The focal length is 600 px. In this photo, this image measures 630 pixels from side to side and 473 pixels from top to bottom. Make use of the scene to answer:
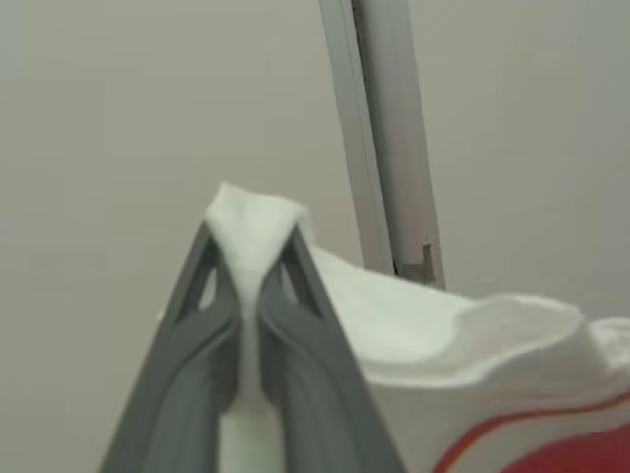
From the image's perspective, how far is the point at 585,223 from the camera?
0.657 m

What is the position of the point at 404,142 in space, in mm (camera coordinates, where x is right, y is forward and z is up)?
(83, 571, 88)

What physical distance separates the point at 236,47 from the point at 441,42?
19.9cm

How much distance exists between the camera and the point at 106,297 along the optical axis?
47.7 centimetres

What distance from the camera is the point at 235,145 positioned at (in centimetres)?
50.4

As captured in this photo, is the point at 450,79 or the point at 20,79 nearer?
the point at 20,79

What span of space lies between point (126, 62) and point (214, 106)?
7.8cm

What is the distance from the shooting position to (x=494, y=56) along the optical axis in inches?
23.37

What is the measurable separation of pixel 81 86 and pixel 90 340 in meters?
0.202

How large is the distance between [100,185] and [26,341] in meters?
0.136

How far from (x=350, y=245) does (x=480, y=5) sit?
26.0 cm

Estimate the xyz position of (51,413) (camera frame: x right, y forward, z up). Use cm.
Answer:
(-21.2, 47.0, -14.3)

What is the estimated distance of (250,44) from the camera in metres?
0.499

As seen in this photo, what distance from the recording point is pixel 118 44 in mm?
461

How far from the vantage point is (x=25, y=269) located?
1.486ft

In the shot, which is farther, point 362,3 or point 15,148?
point 362,3

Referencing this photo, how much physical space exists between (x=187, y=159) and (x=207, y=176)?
0.021 m

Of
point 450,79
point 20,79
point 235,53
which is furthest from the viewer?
point 450,79

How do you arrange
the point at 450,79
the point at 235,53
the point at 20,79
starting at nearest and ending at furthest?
1. the point at 20,79
2. the point at 235,53
3. the point at 450,79

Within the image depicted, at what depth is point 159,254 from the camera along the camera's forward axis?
0.490 meters

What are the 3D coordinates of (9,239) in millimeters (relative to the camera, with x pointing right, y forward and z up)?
(-235, 446, -3)

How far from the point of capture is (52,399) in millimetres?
470

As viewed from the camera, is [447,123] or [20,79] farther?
[447,123]
